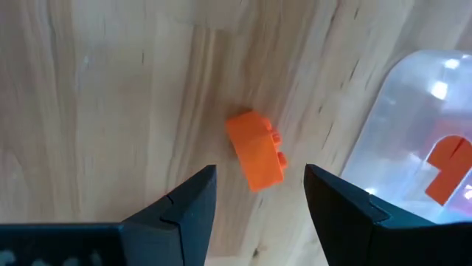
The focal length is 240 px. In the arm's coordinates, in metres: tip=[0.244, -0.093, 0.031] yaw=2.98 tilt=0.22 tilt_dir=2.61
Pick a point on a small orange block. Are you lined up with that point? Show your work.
Small orange block: at (257, 151)
Where the gripper would land: (255, 157)
Error right in the image ≈ 0.001 m
Error up in the image ≈ 0.003 m
Image right, in the arm's axes = (cos(yaw), sin(yaw)) = (cos(2.98), sin(2.98)) = (-0.987, 0.161)
Image up, in the arm's axes = (-sin(yaw), cos(yaw)) = (-0.161, -0.987)
Move = error right × image right + error up × image up = 0.001 × (-0.987, 0.161) + 0.003 × (-0.161, -0.987) = (-0.001, -0.003) m
New position = tip + move = (0.244, -0.093) + (-0.001, -0.003) = (0.243, -0.096) m
Distance to move = √((-0.001)² + (-0.003)²) = 0.003 m
Lined up (within 0.02 m)? 0.003 < 0.02, so yes
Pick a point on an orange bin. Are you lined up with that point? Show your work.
Orange bin: at (413, 126)
Where the gripper would land: (255, 157)
Error right in the image ≈ 0.133 m
Error up in the image ≈ -0.008 m (measured parallel to the ground, though from here the point appears above the landing spot)
Image right, in the arm's axes = (cos(yaw), sin(yaw)) = (cos(2.98), sin(2.98)) = (-0.987, 0.161)
Image up, in the arm's axes = (-sin(yaw), cos(yaw)) = (-0.161, -0.987)
Move = error right × image right + error up × image up = 0.133 × (-0.987, 0.161) + (-0.008) × (-0.161, -0.987) = (-0.130, 0.029) m
New position = tip + move = (0.244, -0.093) + (-0.130, 0.029) = (0.114, -0.064) m
Distance to move = √((-0.130)² + 0.029²) = 0.133 m
Lined up (within 0.02 m)? 0.133 ≥ 0.02, so no
